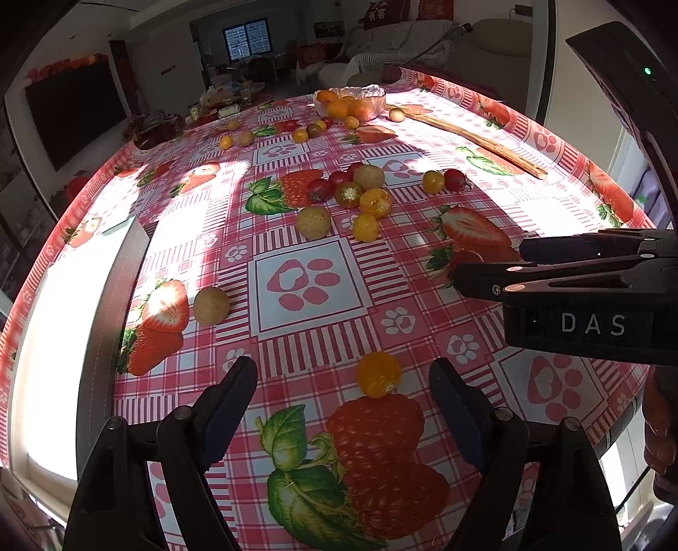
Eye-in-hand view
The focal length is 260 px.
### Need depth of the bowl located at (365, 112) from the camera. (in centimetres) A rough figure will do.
~34 centimetres

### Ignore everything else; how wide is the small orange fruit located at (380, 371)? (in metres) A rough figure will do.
~0.02 metres

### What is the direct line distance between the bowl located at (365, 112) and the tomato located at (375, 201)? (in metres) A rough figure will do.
~0.26 metres

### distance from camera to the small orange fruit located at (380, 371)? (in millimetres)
~118 millimetres

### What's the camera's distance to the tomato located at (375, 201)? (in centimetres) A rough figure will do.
~19 centimetres

